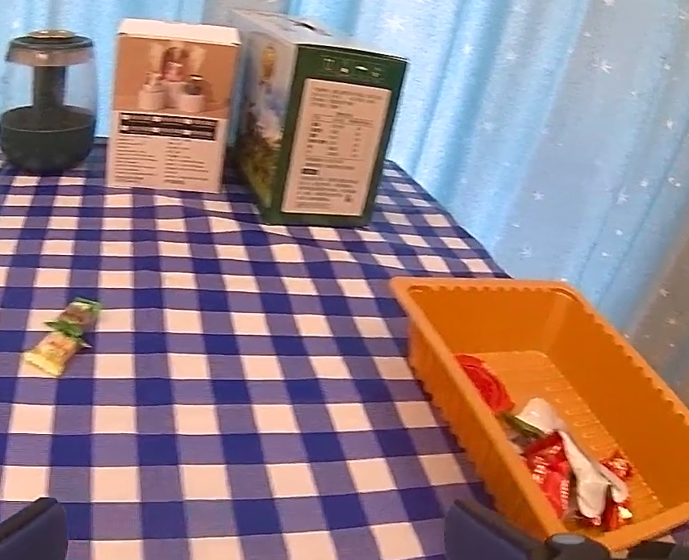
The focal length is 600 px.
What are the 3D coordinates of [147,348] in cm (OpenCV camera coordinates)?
(-14.9, 5.0, 44.0)

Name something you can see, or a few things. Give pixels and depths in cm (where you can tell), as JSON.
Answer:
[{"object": "small yellow-green snack packet", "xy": [62, 336], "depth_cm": 41.1}, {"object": "dark glass jar", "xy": [46, 102]}, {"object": "green box", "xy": [322, 121], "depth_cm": 61.3}, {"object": "white-pink box", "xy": [174, 105], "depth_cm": 63.4}]

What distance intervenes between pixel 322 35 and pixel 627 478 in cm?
52.4

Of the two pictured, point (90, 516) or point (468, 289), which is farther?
point (468, 289)

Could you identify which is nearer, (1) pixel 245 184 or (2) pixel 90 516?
(2) pixel 90 516

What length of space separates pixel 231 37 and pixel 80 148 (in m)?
0.226

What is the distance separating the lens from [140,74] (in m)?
0.606

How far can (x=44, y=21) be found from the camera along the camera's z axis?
0.817 m

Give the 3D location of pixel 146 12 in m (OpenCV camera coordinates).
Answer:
(-0.306, -0.449, 0.886)

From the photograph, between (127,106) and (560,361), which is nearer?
(560,361)

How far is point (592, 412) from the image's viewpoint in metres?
0.512

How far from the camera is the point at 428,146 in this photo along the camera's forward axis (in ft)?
3.273

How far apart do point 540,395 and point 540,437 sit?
0.104 metres

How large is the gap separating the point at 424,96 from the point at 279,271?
1.629ft

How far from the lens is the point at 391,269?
2.072ft

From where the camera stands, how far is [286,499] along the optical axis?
35.6cm

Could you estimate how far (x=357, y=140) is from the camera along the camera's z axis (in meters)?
0.640

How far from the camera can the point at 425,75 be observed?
2.988 ft
